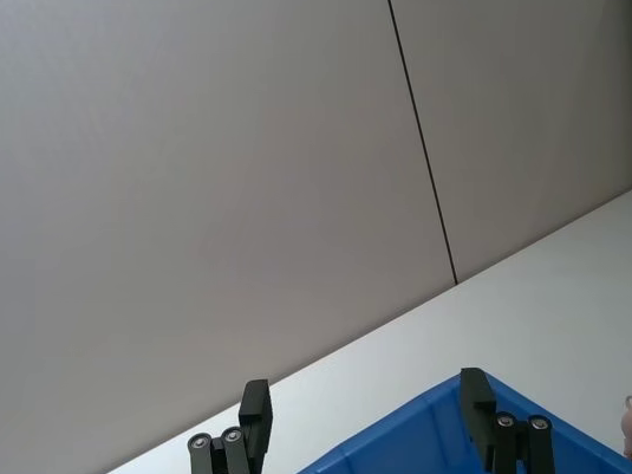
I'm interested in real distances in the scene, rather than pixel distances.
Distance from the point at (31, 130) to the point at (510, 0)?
Approx. 58.8 centimetres
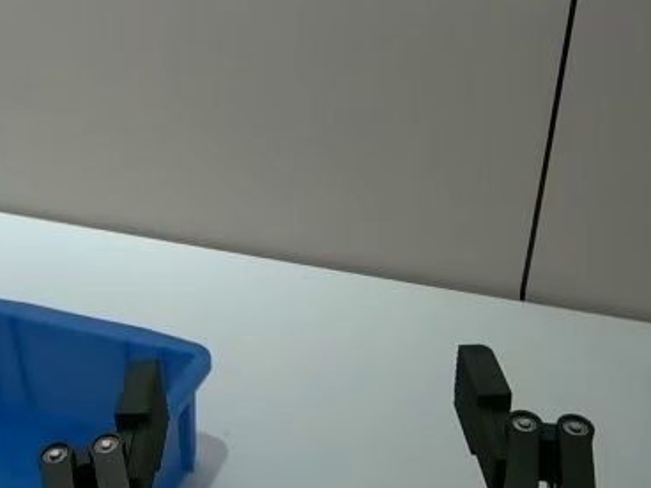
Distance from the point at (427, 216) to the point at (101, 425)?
Approx. 29.9 centimetres
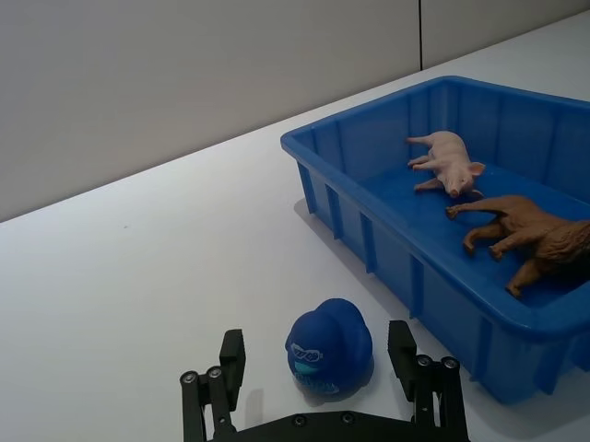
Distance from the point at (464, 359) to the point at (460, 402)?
Approx. 4.0 centimetres
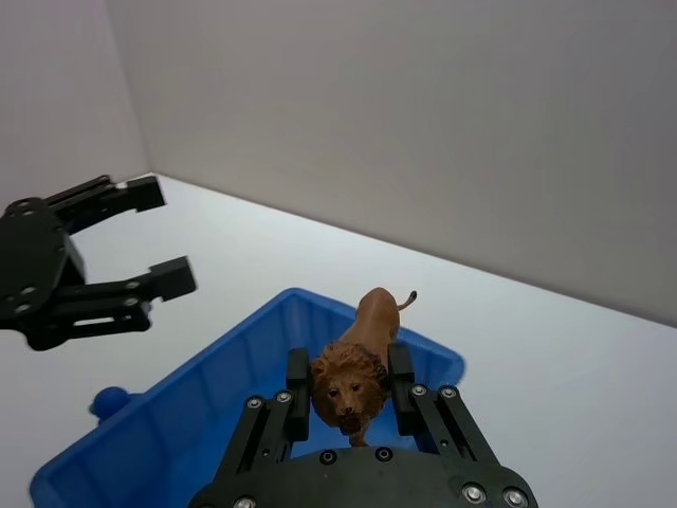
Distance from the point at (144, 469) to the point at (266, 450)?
Approx. 23.2 centimetres
